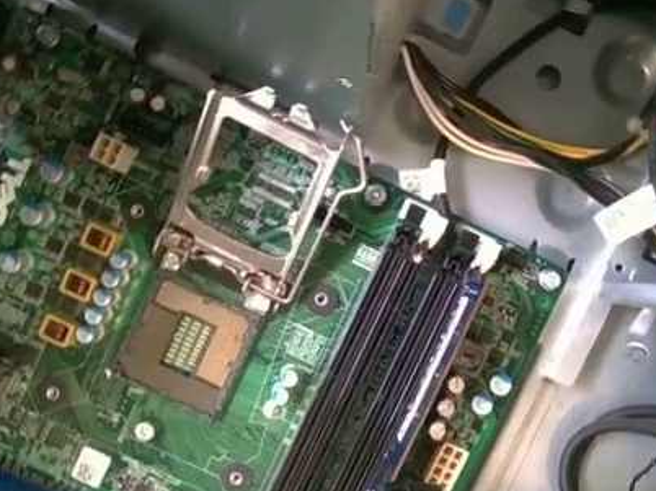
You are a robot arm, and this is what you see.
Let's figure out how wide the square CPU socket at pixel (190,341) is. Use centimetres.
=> 4.0 cm
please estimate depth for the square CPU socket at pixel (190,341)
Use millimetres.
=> I'd say 238 mm.
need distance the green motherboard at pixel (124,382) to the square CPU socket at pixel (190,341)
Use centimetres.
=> Roughly 2.9 cm in a straight line.
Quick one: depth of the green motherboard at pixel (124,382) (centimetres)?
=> Roughly 23.9 cm.
